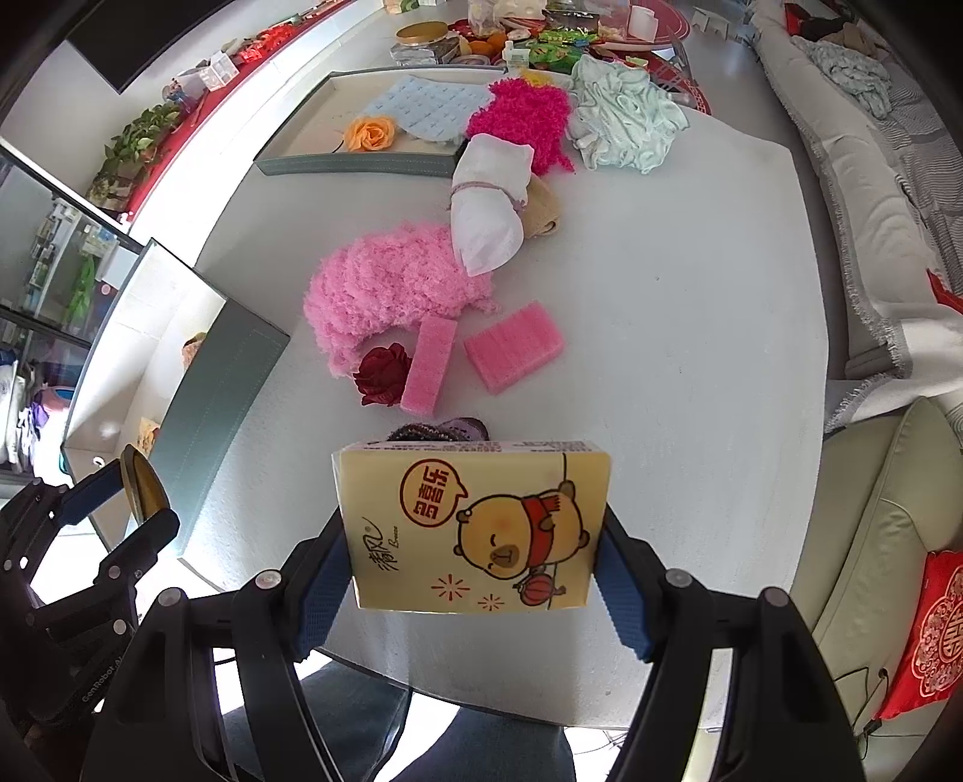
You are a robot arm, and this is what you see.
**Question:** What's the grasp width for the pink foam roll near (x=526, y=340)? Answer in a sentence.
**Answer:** The breadth of the pink foam roll near (x=526, y=340) is about 45 mm.

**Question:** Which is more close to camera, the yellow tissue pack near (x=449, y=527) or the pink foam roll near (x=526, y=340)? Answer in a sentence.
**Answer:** Of the yellow tissue pack near (x=449, y=527) and the pink foam roll near (x=526, y=340), the camera is closer to the yellow tissue pack.

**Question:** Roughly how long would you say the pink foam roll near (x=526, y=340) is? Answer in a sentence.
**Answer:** Lengthwise, the pink foam roll near (x=526, y=340) comes in at around 70 mm.

